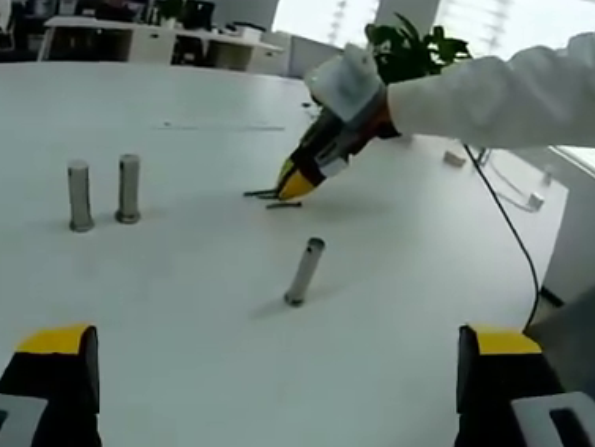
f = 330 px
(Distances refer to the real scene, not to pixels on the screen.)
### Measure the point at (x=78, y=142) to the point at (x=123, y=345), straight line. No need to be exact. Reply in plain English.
The 3D distance between the point at (x=78, y=142) and the point at (x=123, y=345) comes to 336 millimeters.

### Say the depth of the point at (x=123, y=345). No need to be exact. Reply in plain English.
The camera is separated from the point at (x=123, y=345) by 194 millimeters.

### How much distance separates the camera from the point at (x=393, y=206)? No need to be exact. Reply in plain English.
The camera depth at the point at (x=393, y=206) is 512 millimeters.

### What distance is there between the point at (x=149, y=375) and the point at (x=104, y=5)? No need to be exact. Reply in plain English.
Taking depth into account, the point at (x=149, y=375) and the point at (x=104, y=5) are 4596 millimeters apart.

